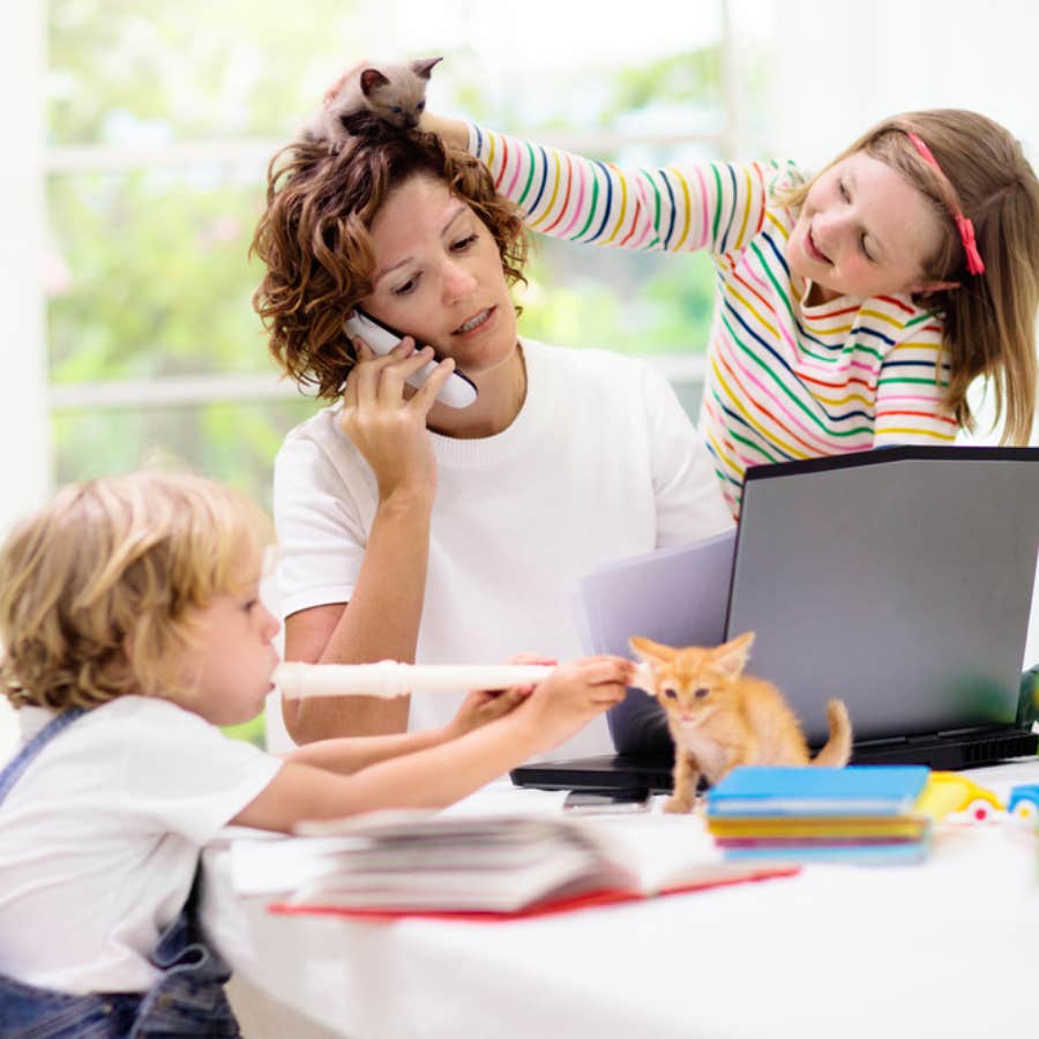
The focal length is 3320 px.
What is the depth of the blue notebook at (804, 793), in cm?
210.7
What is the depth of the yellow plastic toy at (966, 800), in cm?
223.1
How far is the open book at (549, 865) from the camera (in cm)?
207.4
